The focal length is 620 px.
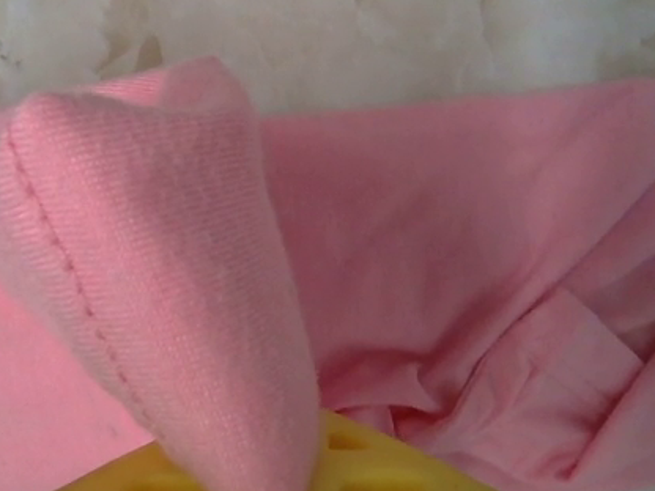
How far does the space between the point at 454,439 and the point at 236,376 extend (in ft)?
0.542

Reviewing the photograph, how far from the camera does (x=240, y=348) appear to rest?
0.193 ft

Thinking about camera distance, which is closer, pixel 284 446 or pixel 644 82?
pixel 284 446

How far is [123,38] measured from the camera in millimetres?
180

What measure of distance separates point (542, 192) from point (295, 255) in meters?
0.089

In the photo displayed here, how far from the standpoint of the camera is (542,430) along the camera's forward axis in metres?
0.227

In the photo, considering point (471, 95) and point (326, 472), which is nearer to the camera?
point (326, 472)

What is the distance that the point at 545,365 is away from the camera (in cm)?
21.4

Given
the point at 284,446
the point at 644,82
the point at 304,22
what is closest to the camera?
the point at 284,446

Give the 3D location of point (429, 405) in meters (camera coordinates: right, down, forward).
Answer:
(0.032, 0.051, 0.203)

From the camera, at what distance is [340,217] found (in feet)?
0.660

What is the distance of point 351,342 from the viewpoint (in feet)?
0.664

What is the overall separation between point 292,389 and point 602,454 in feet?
0.654

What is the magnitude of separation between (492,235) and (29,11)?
16.2 centimetres

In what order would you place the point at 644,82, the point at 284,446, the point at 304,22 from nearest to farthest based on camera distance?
the point at 284,446 < the point at 304,22 < the point at 644,82

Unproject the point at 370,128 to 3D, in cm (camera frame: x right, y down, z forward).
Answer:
(1.4, -3.9, 20.5)

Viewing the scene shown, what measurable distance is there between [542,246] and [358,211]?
6.3 cm

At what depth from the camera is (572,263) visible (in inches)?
8.26

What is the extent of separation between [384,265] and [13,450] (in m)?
0.125

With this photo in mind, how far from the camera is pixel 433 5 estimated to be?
203 mm

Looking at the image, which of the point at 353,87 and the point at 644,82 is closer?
the point at 353,87

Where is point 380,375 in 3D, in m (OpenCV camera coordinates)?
(0.017, 0.042, 0.205)

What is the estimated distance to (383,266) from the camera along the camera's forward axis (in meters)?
0.205
